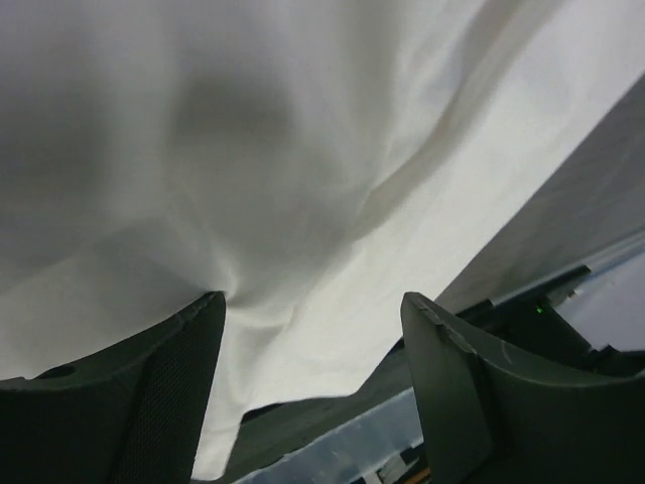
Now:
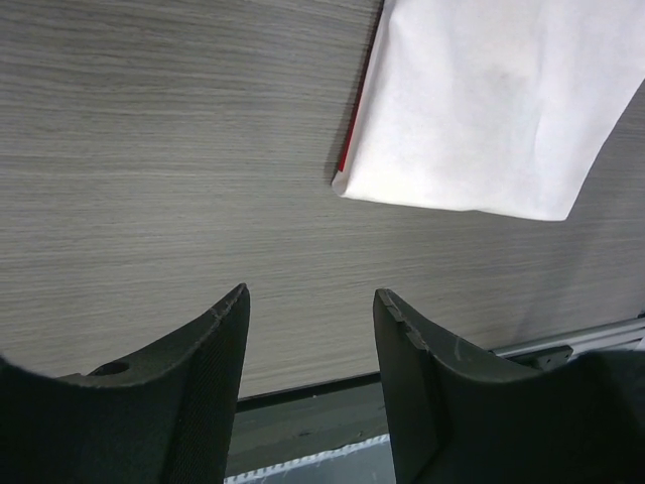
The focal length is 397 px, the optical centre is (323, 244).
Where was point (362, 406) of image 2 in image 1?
[300, 417]
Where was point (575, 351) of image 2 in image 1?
[592, 270]
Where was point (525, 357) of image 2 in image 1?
[532, 295]
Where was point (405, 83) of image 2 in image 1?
out of view
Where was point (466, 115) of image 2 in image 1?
out of view
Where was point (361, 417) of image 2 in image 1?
[302, 426]
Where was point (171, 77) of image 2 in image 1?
out of view
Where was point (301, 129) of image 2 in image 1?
out of view
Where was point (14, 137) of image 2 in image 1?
out of view
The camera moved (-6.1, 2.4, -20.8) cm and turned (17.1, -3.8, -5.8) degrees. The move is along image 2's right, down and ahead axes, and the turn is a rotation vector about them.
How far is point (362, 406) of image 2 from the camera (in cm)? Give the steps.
Same point in image 1: (300, 417)
Lens distortion: small
With the camera's turn undone = (300, 417) rotated by (-17.1, 3.8, 5.8) degrees = (297, 581)
Shift in y = 581 - 406 = 175 px
Pixels from centre = 581 - 244 = 337 px
Depth = (focal length * move down - pixels from centre * move ahead) / shift = (397 * 2.4 - 337 * (-20.8)) / 175 = (952.8 - (-7009.6)) / 175 = 7962.4 / 175 = 45.5 cm
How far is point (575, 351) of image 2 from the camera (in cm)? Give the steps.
Same point in image 1: (592, 270)
Lens distortion: small
With the camera's turn undone = (592, 270) rotated by (-17.1, 3.8, 5.8) degrees = (646, 433)
Shift in y = 433 - 351 = 82 px
Pixels from centre = 433 - 244 = 189 px
Depth = (focal length * move down - pixels from centre * move ahead) / shift = (397 * 2.4 - 189 * (-20.8)) / 82 = (952.8 - (-3931.2)) / 82 = 4884 / 82 = 59.6 cm
